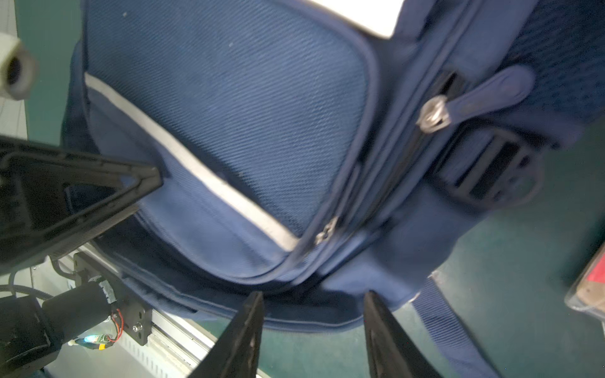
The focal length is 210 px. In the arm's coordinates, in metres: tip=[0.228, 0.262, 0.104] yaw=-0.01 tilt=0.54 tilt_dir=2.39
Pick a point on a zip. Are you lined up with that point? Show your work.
Zip: at (450, 108)
Where the gripper would land: (332, 265)
Error right in the picture ~ 0.055 m
Error up in the picture ~ 0.085 m
Picture right, in the arm's axes = (cos(yaw), sin(yaw)) = (cos(-0.01), sin(-0.01)) = (1.000, -0.010)
Picture up, in the arm's axes = (-sin(yaw), cos(yaw)) = (0.010, 1.000)
Move = error right * picture right + error up * picture up = 0.055 * (1.000, -0.010) + 0.085 * (0.010, 1.000) = (0.056, 0.084) m
New position = tip + move = (0.228, 0.262) + (0.056, 0.084) = (0.284, 0.346) m
Distance to move = sqrt(0.056**2 + 0.084**2) = 0.101 m
Lined up (within 0.02 m)? 0.101 >= 0.02, so no
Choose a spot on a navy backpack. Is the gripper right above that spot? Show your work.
Navy backpack: at (286, 100)
Where the gripper would land: (332, 265)
Error right in the picture ~ -0.014 m
Error up in the picture ~ 0.088 m
Picture right, in the arm's axes = (cos(yaw), sin(yaw)) = (cos(-0.01), sin(-0.01)) = (1.000, -0.010)
Picture up, in the arm's axes = (-sin(yaw), cos(yaw)) = (0.010, 1.000)
Move = error right * picture right + error up * picture up = -0.014 * (1.000, -0.010) + 0.088 * (0.010, 1.000) = (-0.013, 0.088) m
New position = tip + move = (0.228, 0.262) + (-0.013, 0.088) = (0.215, 0.350) m
Distance to move = sqrt((-0.013)**2 + 0.088**2) = 0.089 m
Lined up (within 0.02 m)? 0.089 >= 0.02, so no
